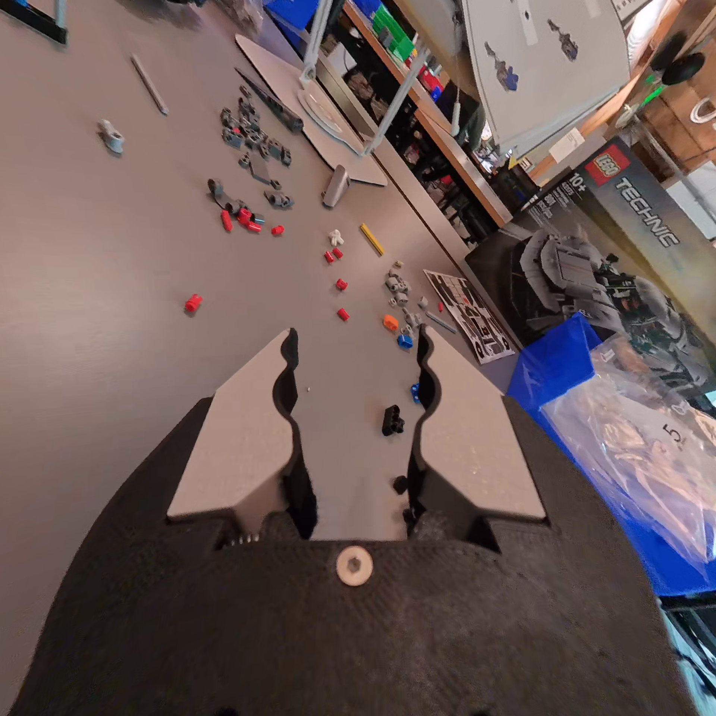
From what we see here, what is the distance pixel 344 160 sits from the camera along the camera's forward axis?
1.350 ft

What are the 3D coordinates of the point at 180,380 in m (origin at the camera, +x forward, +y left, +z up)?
(0.138, 0.081, -0.010)

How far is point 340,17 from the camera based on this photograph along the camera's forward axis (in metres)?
1.65

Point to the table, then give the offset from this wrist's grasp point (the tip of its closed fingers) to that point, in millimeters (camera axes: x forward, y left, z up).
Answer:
(116, 349), offset (-26, 103, -11)

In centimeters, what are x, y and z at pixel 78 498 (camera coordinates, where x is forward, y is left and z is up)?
(9.9, 9.2, -4.6)

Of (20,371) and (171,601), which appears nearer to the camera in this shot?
(171,601)

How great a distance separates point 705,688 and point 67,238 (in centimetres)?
363.0

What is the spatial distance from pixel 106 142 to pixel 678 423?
0.58 meters

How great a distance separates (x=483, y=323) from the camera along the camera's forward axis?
18.31 inches

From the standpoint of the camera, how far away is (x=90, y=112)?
0.18m

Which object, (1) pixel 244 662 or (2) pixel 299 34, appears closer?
(1) pixel 244 662

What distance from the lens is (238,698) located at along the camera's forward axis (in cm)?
3.7

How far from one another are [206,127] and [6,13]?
0.354 ft

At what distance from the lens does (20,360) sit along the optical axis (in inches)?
4.17

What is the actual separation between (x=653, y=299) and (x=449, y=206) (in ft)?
14.19

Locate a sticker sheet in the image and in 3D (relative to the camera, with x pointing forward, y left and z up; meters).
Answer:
[468, 313], at (0.444, -0.163, 0.066)

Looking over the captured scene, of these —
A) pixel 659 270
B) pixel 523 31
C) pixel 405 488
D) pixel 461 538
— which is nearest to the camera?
pixel 461 538

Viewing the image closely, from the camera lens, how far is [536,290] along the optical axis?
52.9 cm

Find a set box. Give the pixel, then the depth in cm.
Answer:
(605, 247), 46.1 cm

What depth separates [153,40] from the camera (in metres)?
0.26
